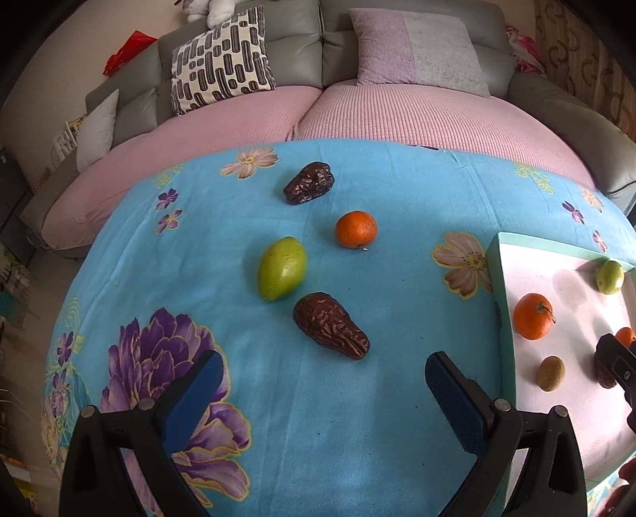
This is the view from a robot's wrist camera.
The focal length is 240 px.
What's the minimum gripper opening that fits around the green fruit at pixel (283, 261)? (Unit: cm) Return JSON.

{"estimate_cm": 4}

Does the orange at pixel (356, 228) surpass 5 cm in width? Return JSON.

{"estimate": false}

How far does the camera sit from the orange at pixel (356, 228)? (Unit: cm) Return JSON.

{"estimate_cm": 19}

